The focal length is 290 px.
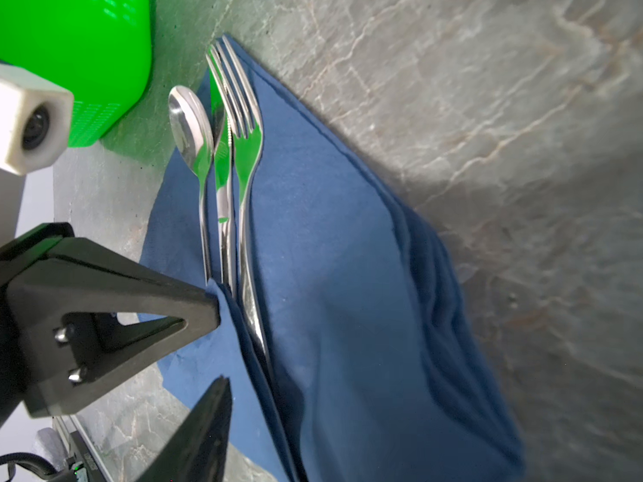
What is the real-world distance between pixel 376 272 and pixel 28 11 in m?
0.216

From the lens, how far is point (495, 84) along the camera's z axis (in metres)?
0.077

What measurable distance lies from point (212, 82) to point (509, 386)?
0.174m

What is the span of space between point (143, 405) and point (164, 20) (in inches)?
11.20

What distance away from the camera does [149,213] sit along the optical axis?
8.68 inches

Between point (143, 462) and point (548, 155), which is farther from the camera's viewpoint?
point (143, 462)

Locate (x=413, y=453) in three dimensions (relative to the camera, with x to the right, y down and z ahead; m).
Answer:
(0.025, 0.055, 0.085)

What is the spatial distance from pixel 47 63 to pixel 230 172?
0.430 feet

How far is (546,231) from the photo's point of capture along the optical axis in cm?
7.3

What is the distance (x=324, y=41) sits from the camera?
10.9 centimetres

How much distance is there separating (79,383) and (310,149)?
14.7cm

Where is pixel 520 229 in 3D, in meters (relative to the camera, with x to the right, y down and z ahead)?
(0.049, -0.003, 0.076)

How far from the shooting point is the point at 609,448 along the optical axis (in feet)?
0.224

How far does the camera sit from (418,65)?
89mm

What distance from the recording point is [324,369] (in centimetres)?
10.4

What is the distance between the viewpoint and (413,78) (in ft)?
0.295

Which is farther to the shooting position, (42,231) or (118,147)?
(118,147)

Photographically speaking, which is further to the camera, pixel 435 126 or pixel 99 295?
pixel 99 295

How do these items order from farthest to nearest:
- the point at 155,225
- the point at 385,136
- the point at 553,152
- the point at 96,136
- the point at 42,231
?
1. the point at 96,136
2. the point at 155,225
3. the point at 42,231
4. the point at 385,136
5. the point at 553,152

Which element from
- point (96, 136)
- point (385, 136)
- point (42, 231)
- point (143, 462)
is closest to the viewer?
point (385, 136)

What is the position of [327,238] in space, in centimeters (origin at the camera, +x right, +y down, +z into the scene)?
(0.2, -0.1, 10.7)

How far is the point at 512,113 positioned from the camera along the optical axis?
0.076 metres

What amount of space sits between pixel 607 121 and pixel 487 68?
2.8cm
